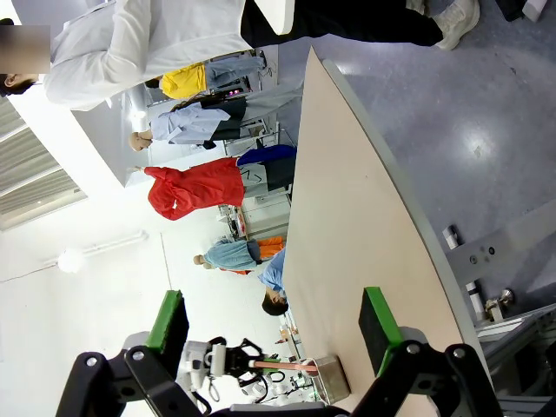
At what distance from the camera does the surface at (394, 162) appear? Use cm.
Roughly 28.2 cm

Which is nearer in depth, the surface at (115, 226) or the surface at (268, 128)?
The surface at (268, 128)

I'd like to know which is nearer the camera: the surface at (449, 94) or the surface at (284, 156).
The surface at (449, 94)

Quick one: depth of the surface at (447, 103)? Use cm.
Roughly 110.4 cm

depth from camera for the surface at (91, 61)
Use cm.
Roughly 67.7 cm

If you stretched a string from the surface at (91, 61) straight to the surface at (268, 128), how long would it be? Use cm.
Roughly 306.7 cm

